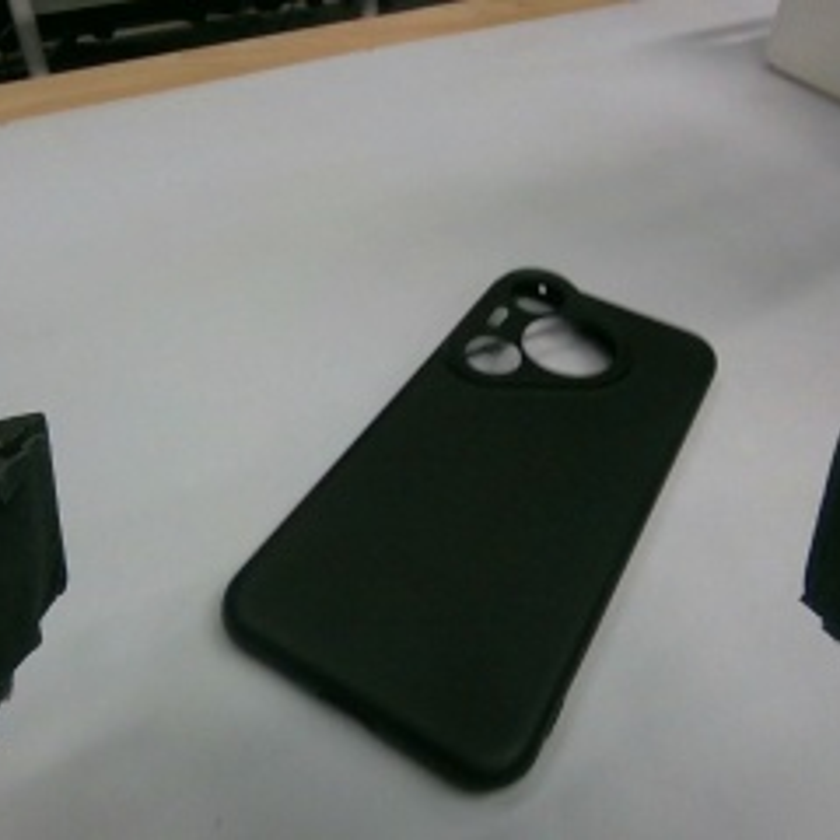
Confirm or deny: the black phone case is wider than 10 cm. No.
How far back from the lens is the black phone case? It's about 19.0 cm away.
